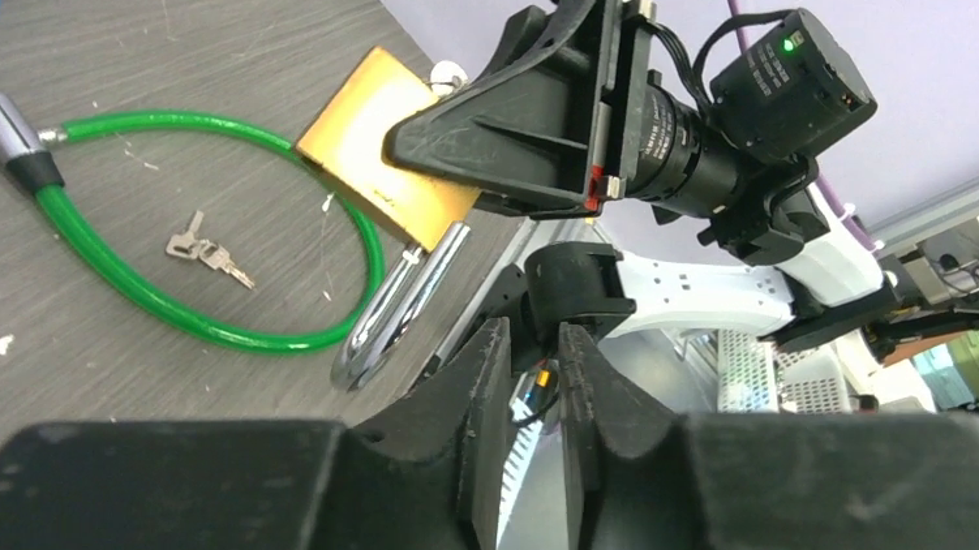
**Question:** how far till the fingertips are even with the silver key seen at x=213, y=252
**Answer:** 16.8 cm

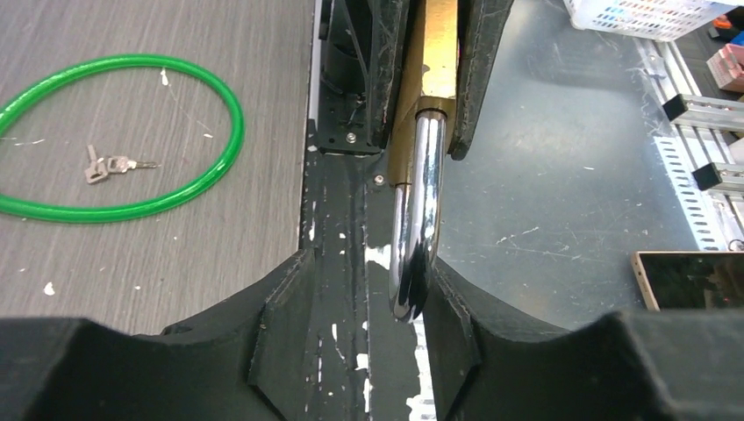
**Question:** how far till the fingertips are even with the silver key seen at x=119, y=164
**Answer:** 17.5 cm

